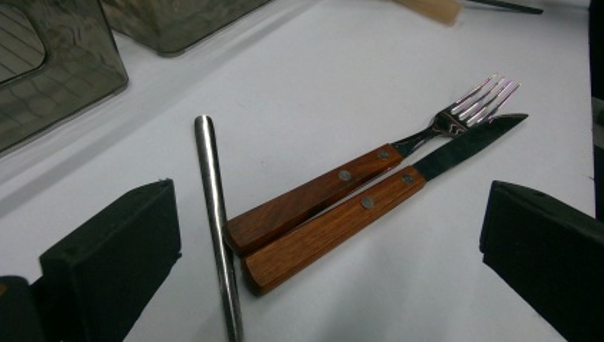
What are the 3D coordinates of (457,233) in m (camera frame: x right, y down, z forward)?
(0.076, 0.031, 0.151)

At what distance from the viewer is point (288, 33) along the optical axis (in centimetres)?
24.6

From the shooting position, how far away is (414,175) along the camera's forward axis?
158mm

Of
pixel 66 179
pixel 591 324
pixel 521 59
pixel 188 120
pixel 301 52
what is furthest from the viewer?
pixel 521 59

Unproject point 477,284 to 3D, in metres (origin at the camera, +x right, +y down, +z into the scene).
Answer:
(0.077, 0.050, 0.136)

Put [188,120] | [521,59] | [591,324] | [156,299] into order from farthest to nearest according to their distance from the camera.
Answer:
[521,59]
[188,120]
[156,299]
[591,324]

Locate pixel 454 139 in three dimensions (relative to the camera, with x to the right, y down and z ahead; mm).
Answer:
(91, -19, 184)

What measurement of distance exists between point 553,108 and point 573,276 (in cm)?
21.7

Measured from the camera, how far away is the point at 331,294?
0.417 ft

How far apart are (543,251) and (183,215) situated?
0.425ft

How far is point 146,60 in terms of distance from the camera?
0.206 m

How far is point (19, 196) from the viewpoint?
0.137 meters

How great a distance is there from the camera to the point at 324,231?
0.133 m

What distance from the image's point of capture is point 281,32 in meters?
0.247

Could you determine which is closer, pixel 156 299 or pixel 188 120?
pixel 156 299

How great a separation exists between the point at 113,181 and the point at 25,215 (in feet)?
0.117

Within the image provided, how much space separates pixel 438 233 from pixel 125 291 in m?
0.134

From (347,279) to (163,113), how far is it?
0.442ft

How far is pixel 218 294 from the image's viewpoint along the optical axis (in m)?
0.122

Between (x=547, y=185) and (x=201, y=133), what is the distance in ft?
0.654

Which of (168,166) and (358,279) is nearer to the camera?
(358,279)

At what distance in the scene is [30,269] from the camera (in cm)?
11.9
